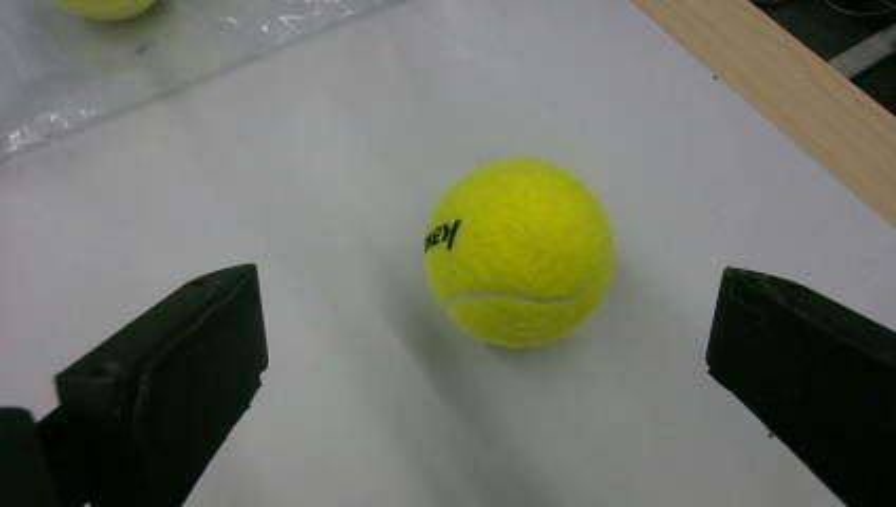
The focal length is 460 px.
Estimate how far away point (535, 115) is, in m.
0.227
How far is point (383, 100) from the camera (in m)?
0.226
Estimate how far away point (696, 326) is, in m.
0.188
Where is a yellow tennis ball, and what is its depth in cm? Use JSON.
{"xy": [518, 254], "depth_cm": 12.9}
